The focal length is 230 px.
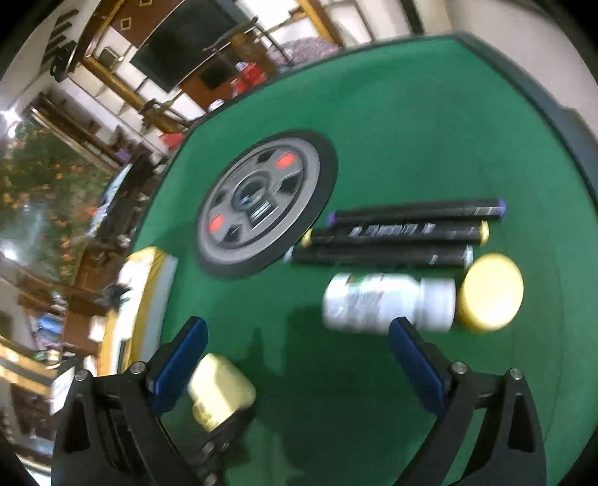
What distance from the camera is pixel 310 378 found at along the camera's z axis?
5.87 inches

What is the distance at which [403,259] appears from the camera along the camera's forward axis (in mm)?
140

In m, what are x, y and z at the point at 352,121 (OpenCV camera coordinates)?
(0.068, -0.161, 0.245)

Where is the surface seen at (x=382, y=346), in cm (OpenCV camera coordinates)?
(5.6, 6.2, 13.5)

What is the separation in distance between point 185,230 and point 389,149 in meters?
0.31

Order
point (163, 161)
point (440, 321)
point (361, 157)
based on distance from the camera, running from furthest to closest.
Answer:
point (163, 161) → point (361, 157) → point (440, 321)

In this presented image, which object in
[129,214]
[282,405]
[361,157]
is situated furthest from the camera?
[129,214]

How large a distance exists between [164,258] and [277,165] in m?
0.21

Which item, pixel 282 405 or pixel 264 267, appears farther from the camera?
pixel 264 267

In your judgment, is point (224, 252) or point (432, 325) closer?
point (432, 325)

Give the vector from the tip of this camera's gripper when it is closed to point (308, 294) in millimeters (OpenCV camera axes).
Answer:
(7, -3, 52)

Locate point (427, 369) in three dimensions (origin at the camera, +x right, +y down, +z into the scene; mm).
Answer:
(48, 44, 68)

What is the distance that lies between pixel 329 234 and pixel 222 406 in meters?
0.16

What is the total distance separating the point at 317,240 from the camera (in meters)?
0.18

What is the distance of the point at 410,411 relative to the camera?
0.346ft

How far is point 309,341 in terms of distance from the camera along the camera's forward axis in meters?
0.16

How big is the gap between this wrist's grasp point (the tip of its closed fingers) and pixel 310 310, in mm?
47

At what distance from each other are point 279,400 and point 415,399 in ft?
0.33

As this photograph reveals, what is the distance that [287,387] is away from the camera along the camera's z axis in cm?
15.5

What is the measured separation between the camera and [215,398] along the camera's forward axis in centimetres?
14.7

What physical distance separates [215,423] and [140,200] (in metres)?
2.17

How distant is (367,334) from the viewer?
0.473 feet

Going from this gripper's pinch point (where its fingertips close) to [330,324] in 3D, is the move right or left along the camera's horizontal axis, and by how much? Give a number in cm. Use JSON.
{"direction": "right", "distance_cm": 2.3}

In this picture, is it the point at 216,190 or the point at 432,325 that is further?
the point at 216,190

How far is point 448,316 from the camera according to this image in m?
0.10

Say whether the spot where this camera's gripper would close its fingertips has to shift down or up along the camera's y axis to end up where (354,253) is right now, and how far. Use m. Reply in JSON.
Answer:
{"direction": "up", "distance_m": 0.035}

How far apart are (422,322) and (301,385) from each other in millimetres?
97
